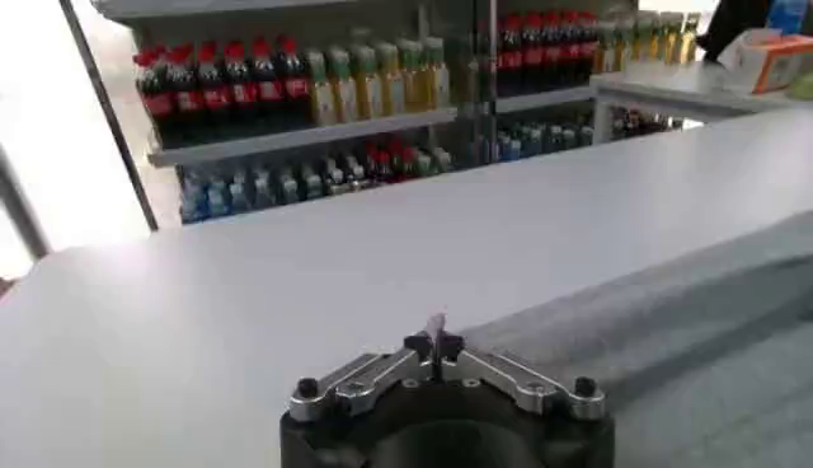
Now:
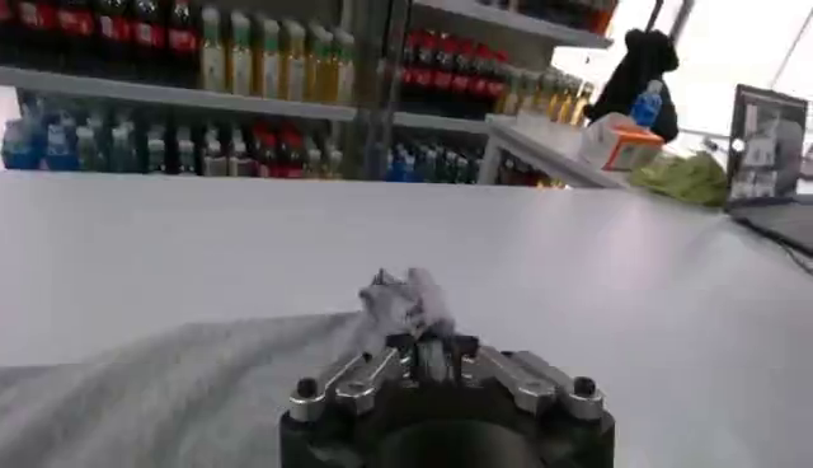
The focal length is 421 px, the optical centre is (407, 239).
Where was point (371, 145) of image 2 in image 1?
[477, 139]
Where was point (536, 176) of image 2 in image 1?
[651, 128]
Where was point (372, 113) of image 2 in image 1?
[475, 107]
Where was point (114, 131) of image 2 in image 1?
[257, 182]
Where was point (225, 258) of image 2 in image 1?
[451, 243]
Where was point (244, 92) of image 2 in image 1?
[354, 118]
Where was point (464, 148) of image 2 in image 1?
[566, 119]
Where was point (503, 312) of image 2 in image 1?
[740, 241]
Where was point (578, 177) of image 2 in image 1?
[719, 110]
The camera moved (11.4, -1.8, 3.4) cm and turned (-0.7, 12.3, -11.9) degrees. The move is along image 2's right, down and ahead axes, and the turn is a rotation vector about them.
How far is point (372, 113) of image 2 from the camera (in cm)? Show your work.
Same point in image 1: (475, 107)
Lens distortion: small
Without the rotation = (475, 107) rotated by (0.7, -12.3, 11.9) degrees = (411, 111)
Disparity in x = 411 - 372 = 39 px
Pixels from centre = 411 - 407 = 4 px
Depth = (focal length * move right - pixels from centre * move ahead) / disparity = (421 * 11.4 - 4 * 3.4) / 39 = (4799.4 - 13.6) / 39 = 4785.8 / 39 = 122.7 cm
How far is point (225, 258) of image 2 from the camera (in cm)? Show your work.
Same point in image 1: (451, 243)
Lens distortion: small
Without the rotation = (451, 243) rotated by (0.7, -12.3, 11.9) degrees = (360, 237)
Disparity in x = 360 - 225 = 135 px
Pixels from centre = 360 - 407 = -47 px
Depth = (focal length * move right - pixels from centre * move ahead) / disparity = (421 * 11.4 - (-47) * 3.4) / 135 = (4799.4 - (-159.8)) / 135 = 4959.2 / 135 = 36.7 cm
